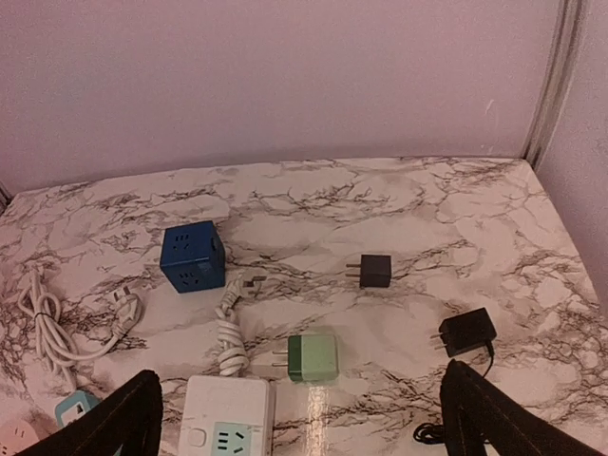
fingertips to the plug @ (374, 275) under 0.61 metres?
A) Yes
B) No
A
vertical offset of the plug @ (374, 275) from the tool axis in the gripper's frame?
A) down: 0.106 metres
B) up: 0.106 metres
A
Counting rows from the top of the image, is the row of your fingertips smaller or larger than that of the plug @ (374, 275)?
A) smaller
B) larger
B
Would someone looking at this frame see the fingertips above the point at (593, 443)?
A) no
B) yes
B
